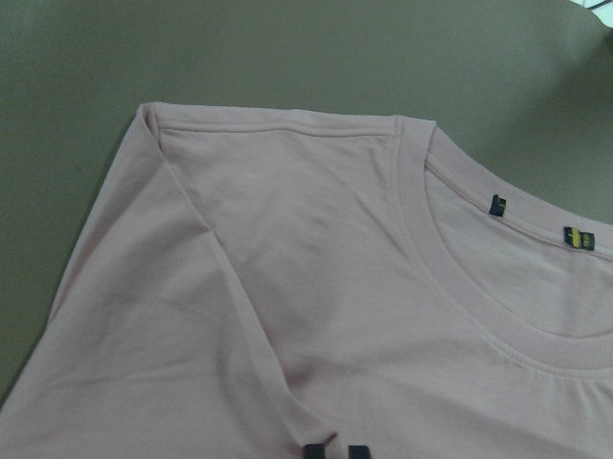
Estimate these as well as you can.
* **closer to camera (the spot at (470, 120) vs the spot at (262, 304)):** the spot at (262, 304)
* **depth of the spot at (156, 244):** 20.7 cm
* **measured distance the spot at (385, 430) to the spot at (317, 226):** 10.1 cm
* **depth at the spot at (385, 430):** 20.4 cm
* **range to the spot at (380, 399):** 20.7 cm
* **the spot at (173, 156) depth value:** 22.1 cm
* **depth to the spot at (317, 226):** 22.6 cm
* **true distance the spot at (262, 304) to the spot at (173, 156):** 8.6 cm
